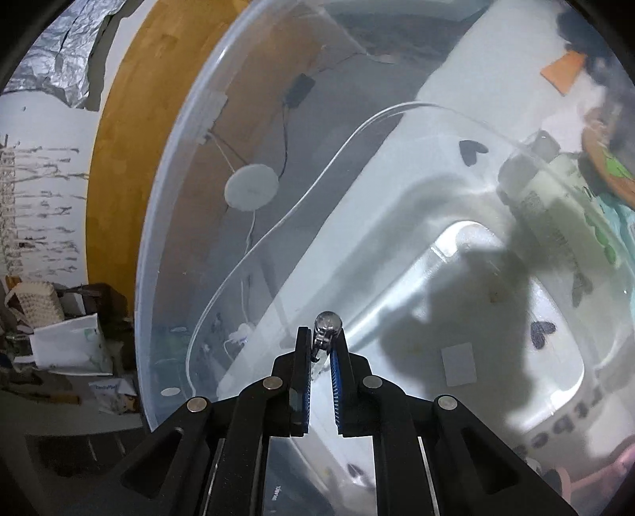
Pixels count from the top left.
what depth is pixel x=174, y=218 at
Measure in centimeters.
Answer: 8.8 centimeters
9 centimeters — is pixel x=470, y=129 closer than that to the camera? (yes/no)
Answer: no
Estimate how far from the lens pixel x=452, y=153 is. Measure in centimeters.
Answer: 18.8 centimeters
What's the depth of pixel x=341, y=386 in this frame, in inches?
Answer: 3.1 inches
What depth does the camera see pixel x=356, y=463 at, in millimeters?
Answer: 260 millimeters
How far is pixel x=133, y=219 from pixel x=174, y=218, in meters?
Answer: 0.821 meters
